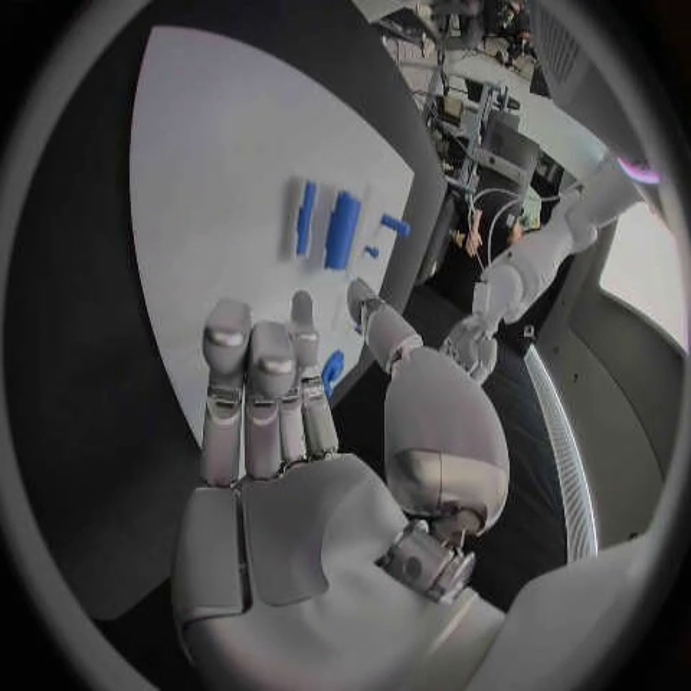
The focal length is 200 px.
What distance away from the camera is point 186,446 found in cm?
15.4

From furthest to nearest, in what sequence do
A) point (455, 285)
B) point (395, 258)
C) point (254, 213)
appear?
point (455, 285) > point (395, 258) > point (254, 213)

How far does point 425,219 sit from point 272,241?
53.2 cm

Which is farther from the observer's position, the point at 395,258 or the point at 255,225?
the point at 395,258

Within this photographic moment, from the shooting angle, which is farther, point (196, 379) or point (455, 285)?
point (455, 285)

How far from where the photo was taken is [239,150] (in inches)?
3.58

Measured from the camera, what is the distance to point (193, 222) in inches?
3.54

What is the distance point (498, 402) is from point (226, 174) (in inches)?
81.91

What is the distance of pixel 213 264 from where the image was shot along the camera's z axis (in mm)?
115

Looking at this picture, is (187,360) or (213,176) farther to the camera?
(187,360)

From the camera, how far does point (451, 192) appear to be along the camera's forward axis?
1150 mm

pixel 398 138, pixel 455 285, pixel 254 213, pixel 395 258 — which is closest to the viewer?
pixel 254 213

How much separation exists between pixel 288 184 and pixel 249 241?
4.9 centimetres

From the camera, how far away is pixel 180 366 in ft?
0.396

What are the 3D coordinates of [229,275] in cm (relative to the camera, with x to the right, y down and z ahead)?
(-8.5, -4.2, 13.0)

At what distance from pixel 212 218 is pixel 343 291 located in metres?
0.205

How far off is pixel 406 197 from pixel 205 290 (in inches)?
14.62

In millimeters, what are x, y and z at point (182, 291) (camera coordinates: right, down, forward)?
(-106, -28, 102)

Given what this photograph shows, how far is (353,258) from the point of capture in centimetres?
26.0

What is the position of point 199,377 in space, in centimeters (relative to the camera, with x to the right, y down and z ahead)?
(-12.3, 2.3, 14.1)

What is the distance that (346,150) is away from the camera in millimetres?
160

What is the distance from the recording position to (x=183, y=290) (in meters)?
0.102

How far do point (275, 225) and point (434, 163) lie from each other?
0.464 m
